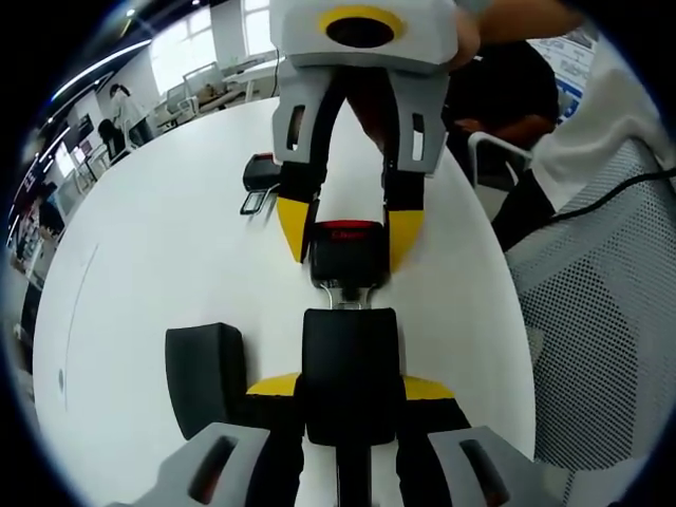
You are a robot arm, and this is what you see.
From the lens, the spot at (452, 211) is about 19.9 cm away.
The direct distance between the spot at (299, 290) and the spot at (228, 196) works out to 14.4 cm.
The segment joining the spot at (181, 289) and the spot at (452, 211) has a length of 26.2 cm.
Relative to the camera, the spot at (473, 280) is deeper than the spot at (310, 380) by 6.6 cm.
